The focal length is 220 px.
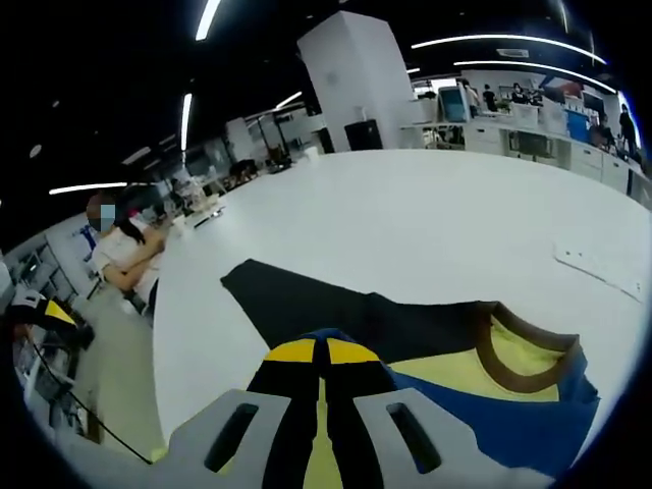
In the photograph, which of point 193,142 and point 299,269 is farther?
point 193,142

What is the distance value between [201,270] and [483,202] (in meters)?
0.700

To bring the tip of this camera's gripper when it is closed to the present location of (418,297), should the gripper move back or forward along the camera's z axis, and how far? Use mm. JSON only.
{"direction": "forward", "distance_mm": 120}

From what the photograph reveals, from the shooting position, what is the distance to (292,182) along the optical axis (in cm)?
94.6

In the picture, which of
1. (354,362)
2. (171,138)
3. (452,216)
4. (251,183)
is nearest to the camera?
(354,362)

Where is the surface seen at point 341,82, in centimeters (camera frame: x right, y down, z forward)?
(25.7, -215.3, 225.0)

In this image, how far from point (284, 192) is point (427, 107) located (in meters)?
2.052

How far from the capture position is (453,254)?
0.286 meters

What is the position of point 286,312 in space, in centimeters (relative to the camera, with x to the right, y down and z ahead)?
(-5.1, 9.6, 29.5)

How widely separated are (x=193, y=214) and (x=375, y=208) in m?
1.187

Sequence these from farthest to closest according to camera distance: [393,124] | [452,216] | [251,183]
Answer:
[393,124]
[251,183]
[452,216]

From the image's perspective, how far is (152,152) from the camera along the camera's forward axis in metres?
3.827

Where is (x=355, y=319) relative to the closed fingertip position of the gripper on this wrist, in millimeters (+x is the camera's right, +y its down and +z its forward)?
(28, 35, 122)

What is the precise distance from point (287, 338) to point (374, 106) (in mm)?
2718

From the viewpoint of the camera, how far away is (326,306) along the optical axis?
0.932 ft

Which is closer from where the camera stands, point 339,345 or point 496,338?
point 339,345

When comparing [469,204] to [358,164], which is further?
[358,164]

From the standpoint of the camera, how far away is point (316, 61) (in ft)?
7.388

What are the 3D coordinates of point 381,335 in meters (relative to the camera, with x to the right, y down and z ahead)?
(0.065, 0.100, 0.217)

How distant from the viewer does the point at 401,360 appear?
0.606 ft

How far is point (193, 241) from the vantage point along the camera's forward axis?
73.0 centimetres

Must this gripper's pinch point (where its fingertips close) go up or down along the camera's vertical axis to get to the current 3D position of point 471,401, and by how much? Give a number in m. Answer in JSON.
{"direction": "down", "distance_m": 0.084}

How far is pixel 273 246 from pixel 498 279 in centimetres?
43.9

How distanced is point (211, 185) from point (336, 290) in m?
5.184

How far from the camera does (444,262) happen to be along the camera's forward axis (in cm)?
28.0

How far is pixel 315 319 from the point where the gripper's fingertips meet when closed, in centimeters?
15.0

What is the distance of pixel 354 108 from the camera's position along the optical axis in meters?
2.406
